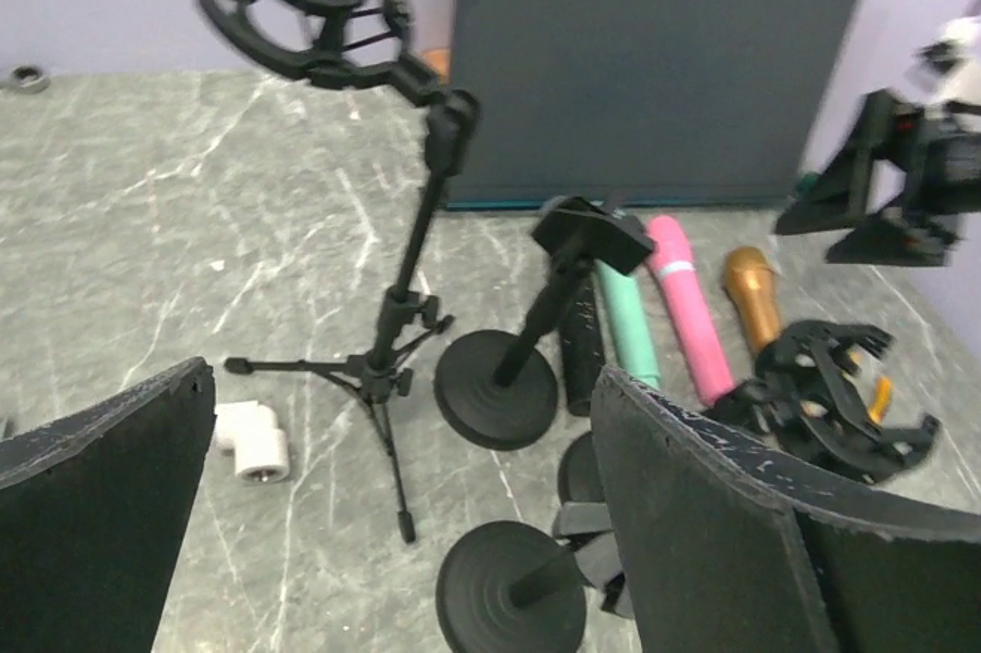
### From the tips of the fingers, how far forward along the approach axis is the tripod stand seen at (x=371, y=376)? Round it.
17 cm.

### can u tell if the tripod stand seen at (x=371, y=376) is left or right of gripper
Left.

